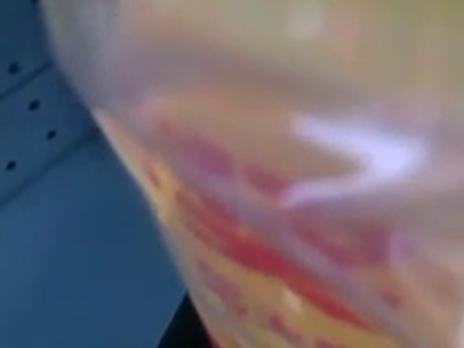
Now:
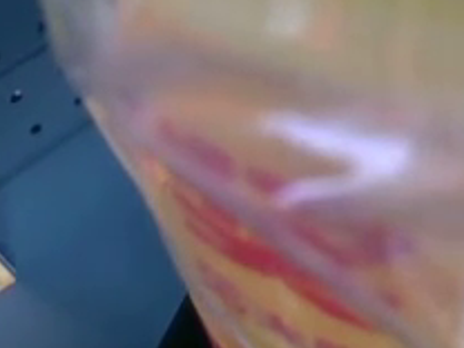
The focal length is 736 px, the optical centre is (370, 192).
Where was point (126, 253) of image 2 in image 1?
[66, 316]
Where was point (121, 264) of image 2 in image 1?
[62, 327]
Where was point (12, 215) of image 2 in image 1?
out of view
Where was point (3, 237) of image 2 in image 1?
out of view
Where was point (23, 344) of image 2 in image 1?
out of view
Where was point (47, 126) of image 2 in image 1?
out of view
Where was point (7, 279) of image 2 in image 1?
out of view
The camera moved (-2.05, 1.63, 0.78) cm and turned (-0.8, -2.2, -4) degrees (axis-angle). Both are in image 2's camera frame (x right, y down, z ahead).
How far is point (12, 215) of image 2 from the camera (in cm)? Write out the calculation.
In image 1: out of view, so can't triangulate
Estimated depth ≈ 36.6 cm
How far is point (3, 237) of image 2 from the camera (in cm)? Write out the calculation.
In image 1: out of view, so can't triangulate
Estimated depth ≈ 35.9 cm
